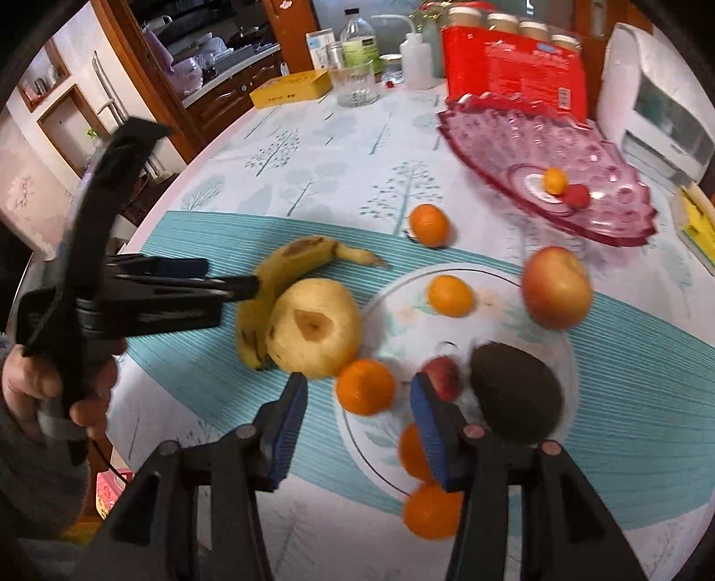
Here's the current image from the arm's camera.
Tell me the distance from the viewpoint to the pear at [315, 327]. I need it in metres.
0.178 m.
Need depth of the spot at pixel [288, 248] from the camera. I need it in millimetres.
235 mm.
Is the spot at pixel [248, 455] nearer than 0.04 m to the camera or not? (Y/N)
N.
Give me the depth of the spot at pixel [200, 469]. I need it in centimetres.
6.2 cm.
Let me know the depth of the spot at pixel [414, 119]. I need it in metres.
0.355 m.
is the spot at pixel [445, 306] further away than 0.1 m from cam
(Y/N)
Y.
